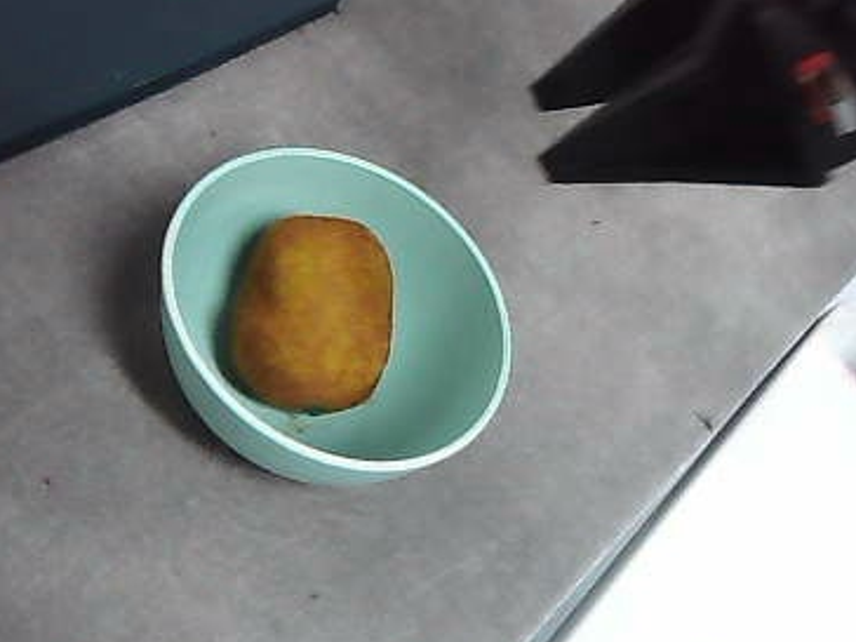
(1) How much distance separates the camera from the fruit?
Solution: 35.2 cm.
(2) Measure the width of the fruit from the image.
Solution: 5.5 cm.
